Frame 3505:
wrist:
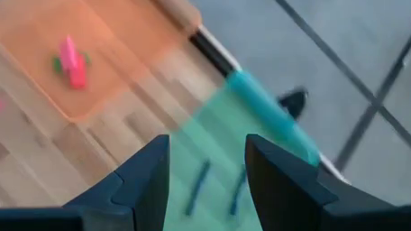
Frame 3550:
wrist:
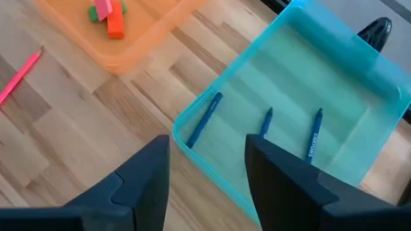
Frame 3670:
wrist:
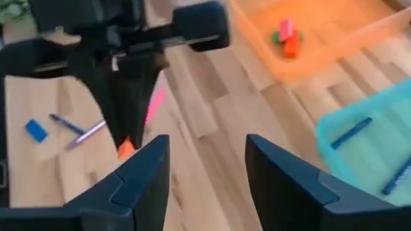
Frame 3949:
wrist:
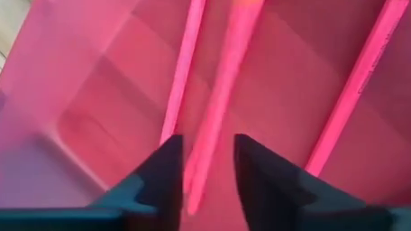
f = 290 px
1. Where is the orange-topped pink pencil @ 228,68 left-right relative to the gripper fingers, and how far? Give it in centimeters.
1.3 cm right
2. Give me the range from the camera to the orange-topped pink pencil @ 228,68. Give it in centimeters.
15.7 cm
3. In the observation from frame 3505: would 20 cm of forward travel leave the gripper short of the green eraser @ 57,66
yes
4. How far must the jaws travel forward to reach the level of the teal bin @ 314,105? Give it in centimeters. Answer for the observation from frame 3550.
27.4 cm
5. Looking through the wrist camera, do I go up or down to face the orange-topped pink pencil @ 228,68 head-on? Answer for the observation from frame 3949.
up
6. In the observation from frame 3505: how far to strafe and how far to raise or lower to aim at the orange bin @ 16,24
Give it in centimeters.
25.6 cm left and 0.6 cm up
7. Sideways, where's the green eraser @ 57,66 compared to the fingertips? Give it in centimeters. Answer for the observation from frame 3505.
19.6 cm left
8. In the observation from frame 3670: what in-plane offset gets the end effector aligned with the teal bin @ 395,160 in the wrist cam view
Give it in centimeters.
27.1 cm right and 16.1 cm down
